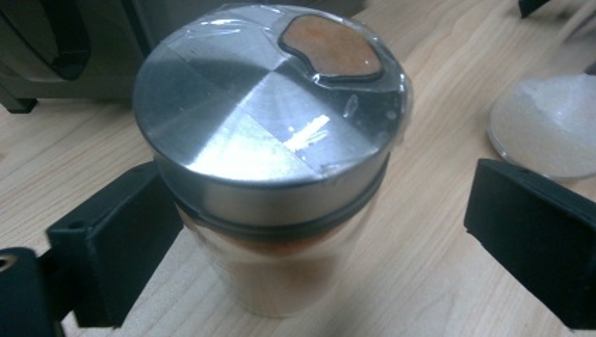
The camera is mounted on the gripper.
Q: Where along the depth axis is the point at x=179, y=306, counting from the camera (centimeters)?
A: Roughly 15.0 cm.
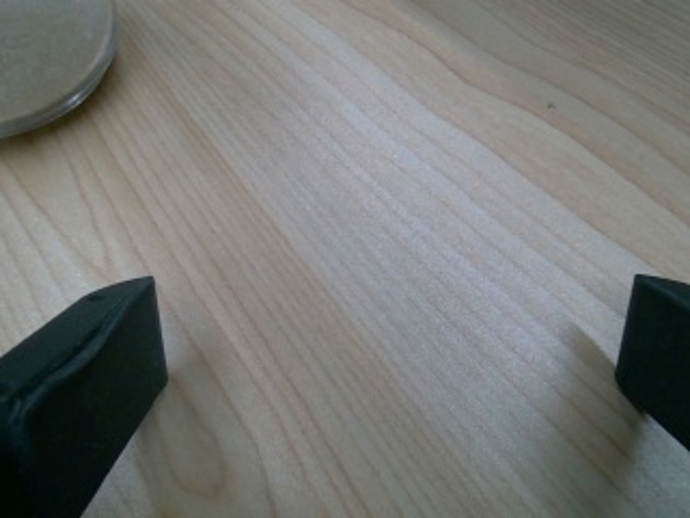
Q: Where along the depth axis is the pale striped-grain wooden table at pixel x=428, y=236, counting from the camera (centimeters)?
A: Roughly 14.6 cm.
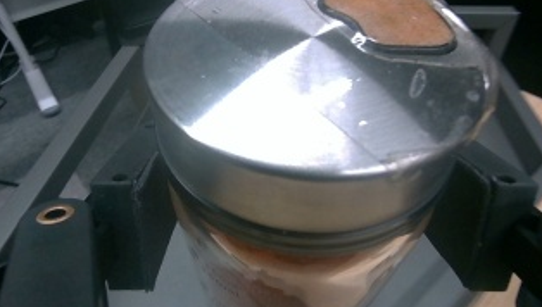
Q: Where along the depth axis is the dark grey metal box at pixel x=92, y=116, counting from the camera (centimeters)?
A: Roughly 18.1 cm.
